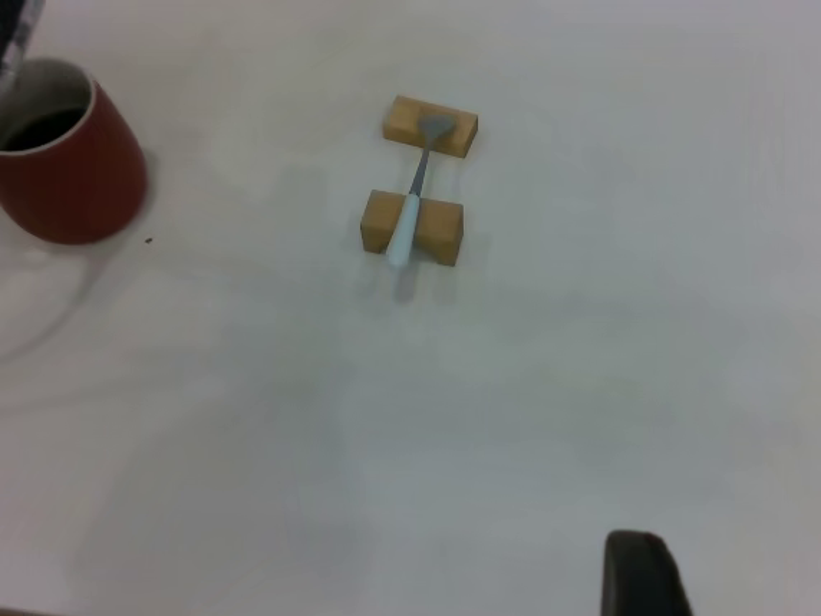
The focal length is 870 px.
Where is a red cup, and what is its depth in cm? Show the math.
Location: (72, 168)
Edges: (74, 65), (74, 243)
Apparent size = 243 - 65 = 178 px
True size ≈ 11.0 cm
Distance = focal length × true size / apparent size = 870 × 11.0 / 178 = 53.8 cm
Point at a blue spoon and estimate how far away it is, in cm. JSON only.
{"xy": [408, 218], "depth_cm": 52.8}
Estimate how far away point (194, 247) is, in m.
0.565
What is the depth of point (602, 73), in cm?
64.0
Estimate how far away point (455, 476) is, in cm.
48.0
